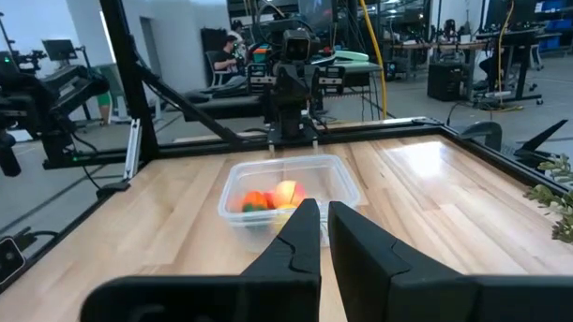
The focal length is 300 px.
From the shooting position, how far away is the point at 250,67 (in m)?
0.555

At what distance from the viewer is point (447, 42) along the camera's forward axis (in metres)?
4.473

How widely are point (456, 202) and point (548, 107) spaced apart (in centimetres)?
446.5

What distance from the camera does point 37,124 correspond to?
71.0cm

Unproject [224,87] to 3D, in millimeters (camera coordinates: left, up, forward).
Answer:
(253, 300, 1239)

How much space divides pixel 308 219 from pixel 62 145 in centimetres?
89.9

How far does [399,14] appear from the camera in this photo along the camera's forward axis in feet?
16.223

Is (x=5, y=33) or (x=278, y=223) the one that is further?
(x=5, y=33)

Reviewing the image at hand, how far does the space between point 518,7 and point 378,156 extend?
473.7 cm

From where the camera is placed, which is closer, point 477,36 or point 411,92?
point 477,36

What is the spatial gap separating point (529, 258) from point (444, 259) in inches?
3.54

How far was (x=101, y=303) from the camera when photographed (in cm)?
3.6

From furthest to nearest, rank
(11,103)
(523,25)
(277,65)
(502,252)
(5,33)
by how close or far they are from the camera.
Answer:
(5,33), (523,25), (11,103), (277,65), (502,252)

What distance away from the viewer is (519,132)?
298.0 centimetres

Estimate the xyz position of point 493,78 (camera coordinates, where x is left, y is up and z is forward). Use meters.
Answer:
(-2.881, 1.154, 4.173)

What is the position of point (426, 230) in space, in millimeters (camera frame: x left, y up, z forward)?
(-183, -92, 396)

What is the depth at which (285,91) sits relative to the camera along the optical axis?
55.4 cm

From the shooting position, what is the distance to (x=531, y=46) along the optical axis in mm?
3872

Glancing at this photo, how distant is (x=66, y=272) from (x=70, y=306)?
7.1 cm

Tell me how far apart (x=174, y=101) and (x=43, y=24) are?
542.9 centimetres

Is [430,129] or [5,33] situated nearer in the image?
[430,129]

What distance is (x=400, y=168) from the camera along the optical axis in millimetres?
584

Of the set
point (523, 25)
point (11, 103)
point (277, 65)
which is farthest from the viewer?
point (523, 25)
